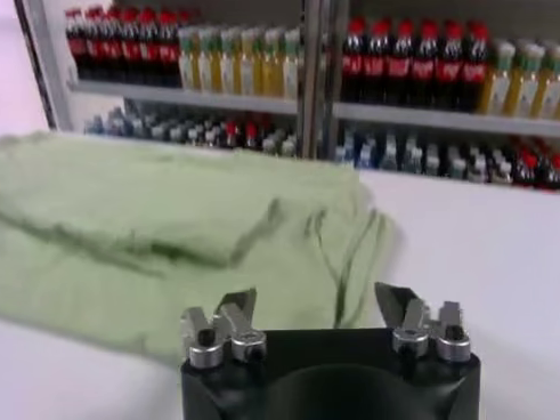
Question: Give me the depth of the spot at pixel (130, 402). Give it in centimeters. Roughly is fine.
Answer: 23

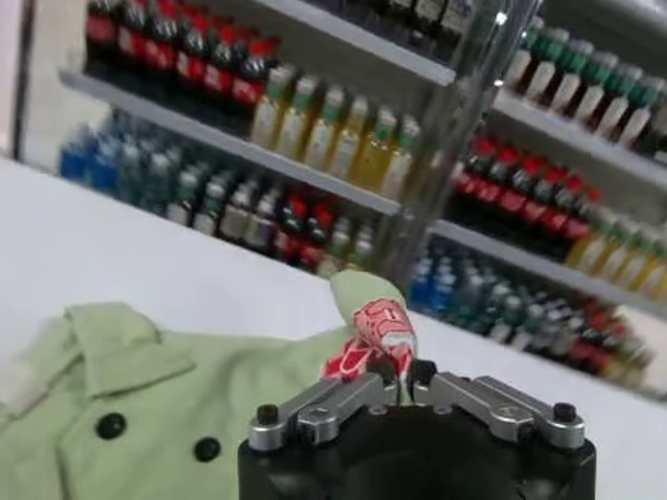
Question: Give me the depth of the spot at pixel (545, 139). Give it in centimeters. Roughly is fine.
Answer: 141

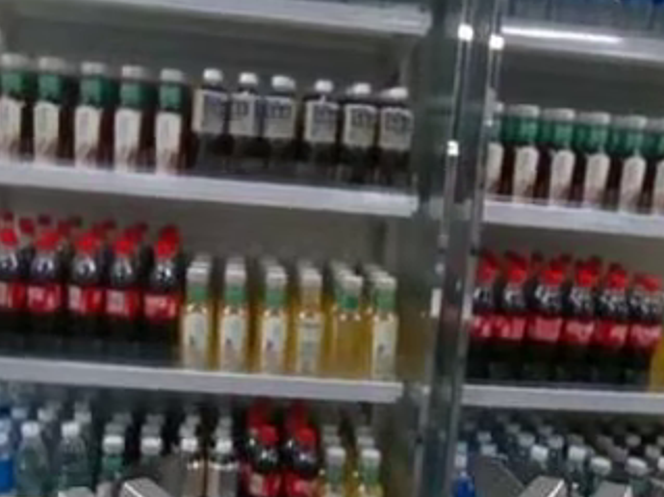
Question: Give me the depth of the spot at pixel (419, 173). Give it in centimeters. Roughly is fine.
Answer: 132

